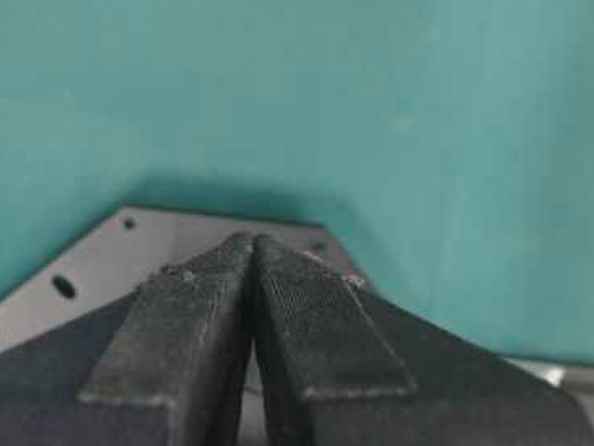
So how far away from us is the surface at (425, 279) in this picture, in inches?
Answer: 18.5 in
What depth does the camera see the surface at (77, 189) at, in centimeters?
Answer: 44.9 cm
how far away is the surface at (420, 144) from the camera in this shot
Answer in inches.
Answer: 17.7 in
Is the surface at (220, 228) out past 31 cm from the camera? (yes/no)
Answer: Yes
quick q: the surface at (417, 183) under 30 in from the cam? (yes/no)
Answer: Yes
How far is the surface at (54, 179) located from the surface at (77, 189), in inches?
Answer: 0.4 in
